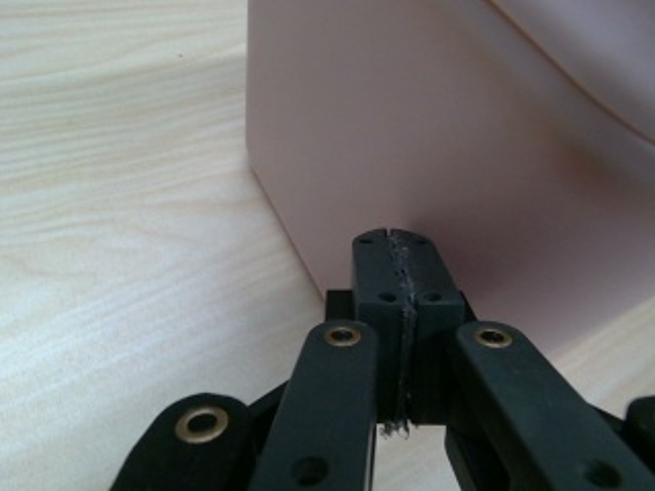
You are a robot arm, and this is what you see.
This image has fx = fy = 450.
the surface at column 138, row 166 camera depth (millimeters):
198
depth to the surface at column 224, row 299 (millimeters):
170
the surface at column 117, row 387 vs the surface at column 635, row 195 depth delta (millimeters):
85
the surface at column 134, row 379 depth (millimeters):
149
the pink wall located at column 449, row 162 depth value (millimeters):
84
